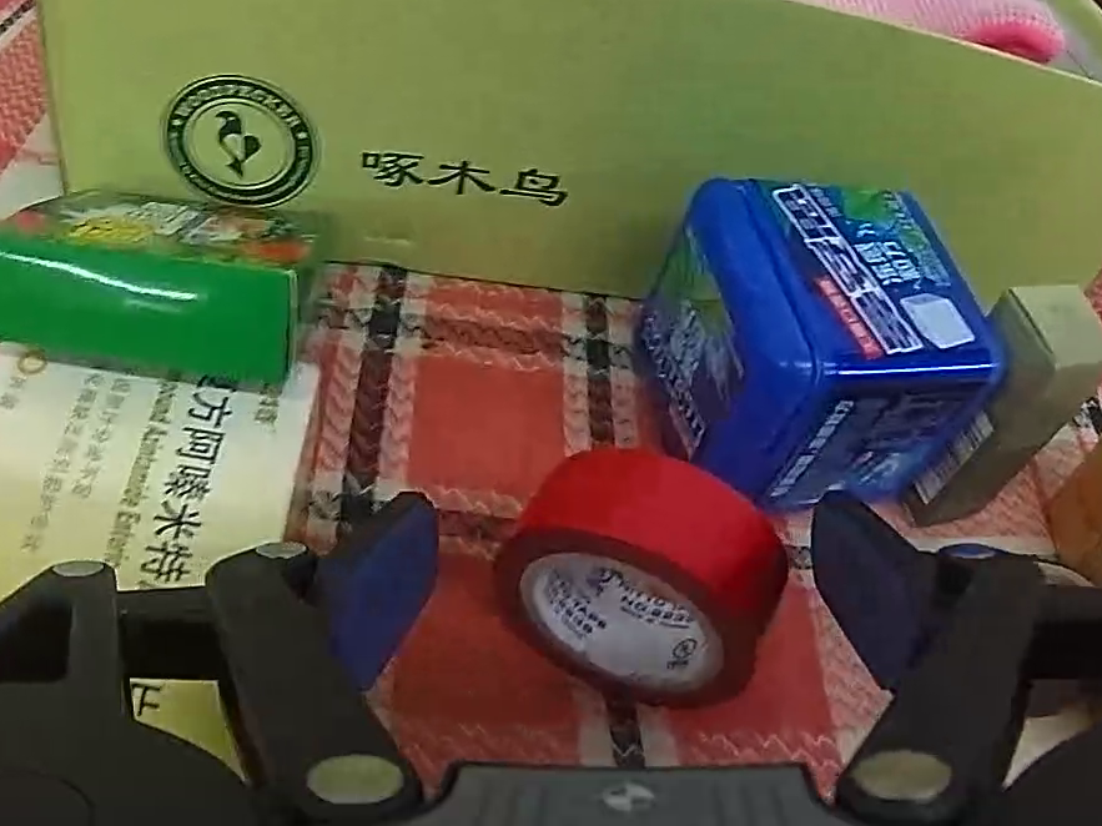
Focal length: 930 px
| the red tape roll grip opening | 40 mm |
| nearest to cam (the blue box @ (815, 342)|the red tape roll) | The red tape roll |
